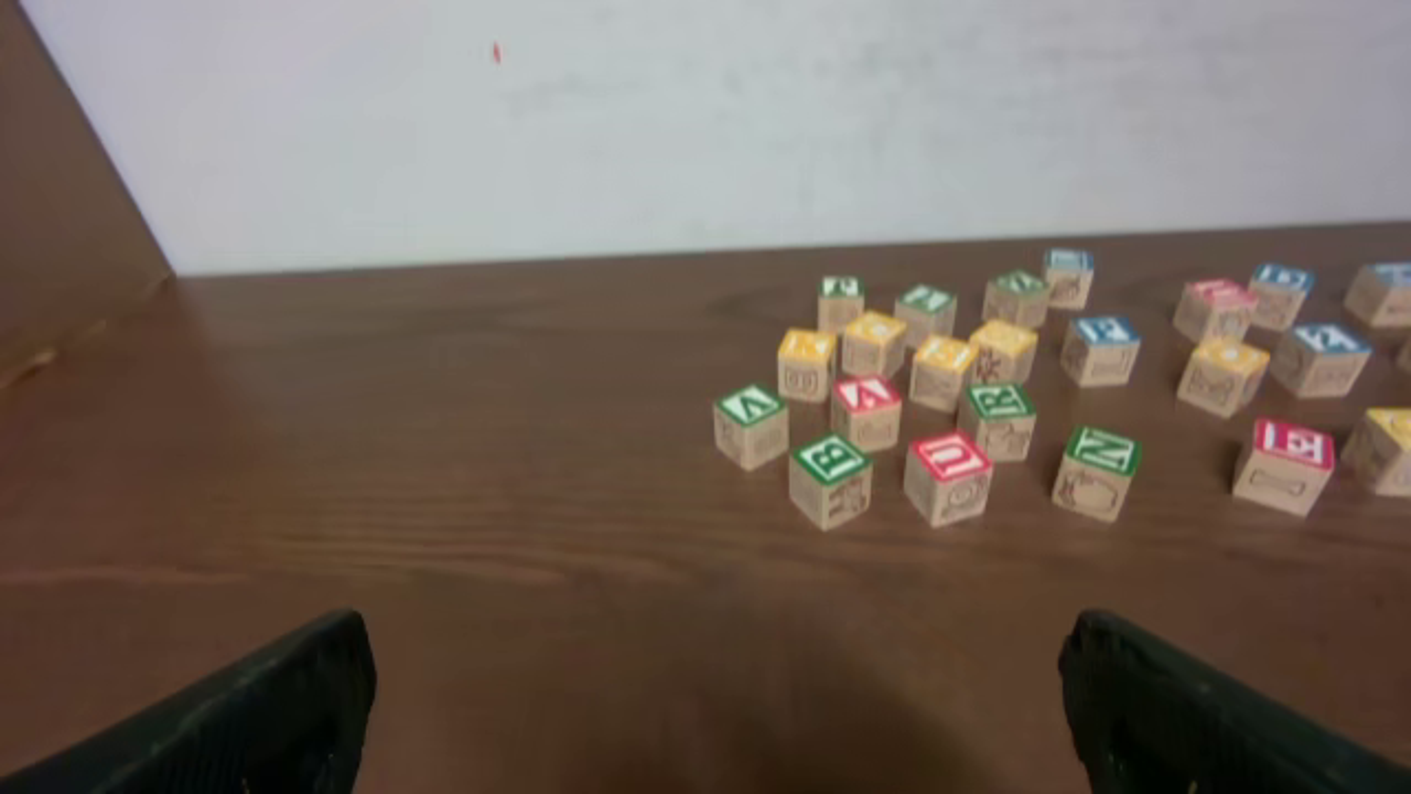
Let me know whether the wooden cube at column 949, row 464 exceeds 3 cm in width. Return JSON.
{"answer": true}
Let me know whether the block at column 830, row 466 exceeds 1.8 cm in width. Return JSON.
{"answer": true}
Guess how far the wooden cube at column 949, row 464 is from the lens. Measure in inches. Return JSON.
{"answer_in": 13.3}
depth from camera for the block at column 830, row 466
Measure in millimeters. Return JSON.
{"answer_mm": 341}
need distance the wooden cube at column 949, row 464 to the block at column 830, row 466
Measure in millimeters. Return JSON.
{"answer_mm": 56}
